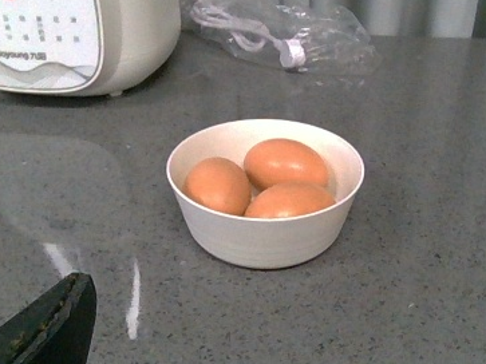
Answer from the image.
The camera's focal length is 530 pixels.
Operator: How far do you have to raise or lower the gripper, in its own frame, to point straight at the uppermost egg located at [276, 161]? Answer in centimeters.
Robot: 10.1 cm down.
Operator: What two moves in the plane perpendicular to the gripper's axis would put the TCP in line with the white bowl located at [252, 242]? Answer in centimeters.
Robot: 1.2 cm left and 11.2 cm down.
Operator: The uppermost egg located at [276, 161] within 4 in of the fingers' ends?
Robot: No.
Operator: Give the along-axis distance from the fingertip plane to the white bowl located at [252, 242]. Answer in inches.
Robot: 6.2 in.
